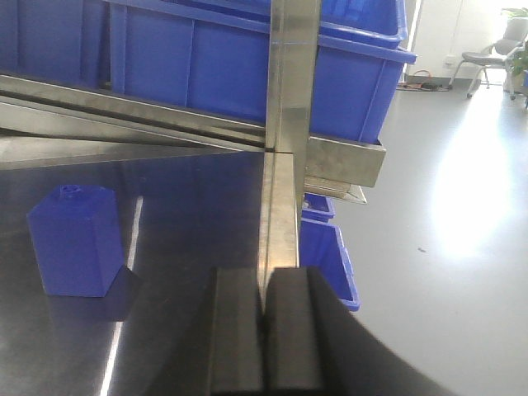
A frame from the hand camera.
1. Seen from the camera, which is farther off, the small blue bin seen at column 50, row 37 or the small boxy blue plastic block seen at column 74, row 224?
The small blue bin
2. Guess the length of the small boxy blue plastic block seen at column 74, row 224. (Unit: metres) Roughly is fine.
Roughly 0.09 metres
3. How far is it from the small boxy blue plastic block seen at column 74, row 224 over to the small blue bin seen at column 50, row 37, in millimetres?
Roughly 605 millimetres
